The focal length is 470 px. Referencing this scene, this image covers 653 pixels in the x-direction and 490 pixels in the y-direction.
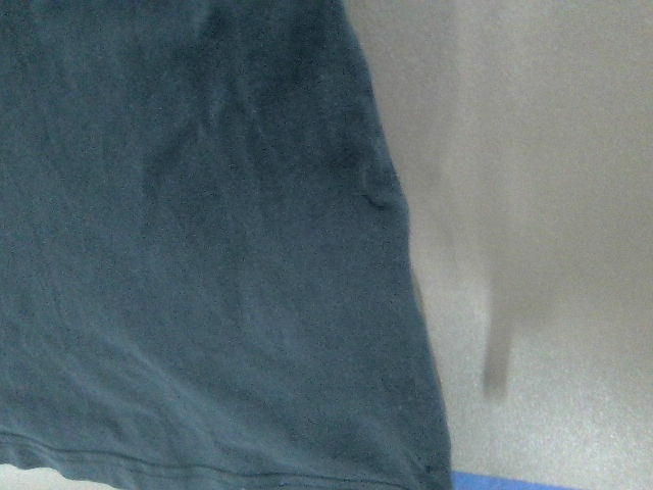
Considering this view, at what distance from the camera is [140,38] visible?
0.164m

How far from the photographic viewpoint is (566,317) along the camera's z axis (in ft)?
0.498

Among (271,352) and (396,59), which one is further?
(271,352)

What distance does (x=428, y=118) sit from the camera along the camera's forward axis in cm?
14.6

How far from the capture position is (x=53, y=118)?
0.187m

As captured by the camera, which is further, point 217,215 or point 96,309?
point 96,309

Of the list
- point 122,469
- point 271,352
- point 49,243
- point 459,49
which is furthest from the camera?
point 122,469

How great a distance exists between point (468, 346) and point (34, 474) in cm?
26.5

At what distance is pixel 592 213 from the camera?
0.459 ft

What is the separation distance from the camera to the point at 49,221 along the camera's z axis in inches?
8.05

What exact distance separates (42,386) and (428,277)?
20.9 cm

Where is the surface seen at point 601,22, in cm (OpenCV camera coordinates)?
(7.3, -5.9, 12.5)

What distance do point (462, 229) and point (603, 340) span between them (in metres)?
0.057

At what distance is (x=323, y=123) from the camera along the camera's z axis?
0.502ft

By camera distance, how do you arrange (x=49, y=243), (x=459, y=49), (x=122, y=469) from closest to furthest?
(x=459, y=49), (x=49, y=243), (x=122, y=469)

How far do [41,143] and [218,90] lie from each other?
8.7cm

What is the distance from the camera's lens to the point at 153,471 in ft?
0.770

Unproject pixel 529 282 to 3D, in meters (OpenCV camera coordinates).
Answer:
(0.065, 0.012, 0.152)

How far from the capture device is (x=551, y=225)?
144 mm

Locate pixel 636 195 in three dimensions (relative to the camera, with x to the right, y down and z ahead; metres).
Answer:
(0.088, -0.014, 0.135)

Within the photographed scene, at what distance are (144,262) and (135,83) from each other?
0.070 metres
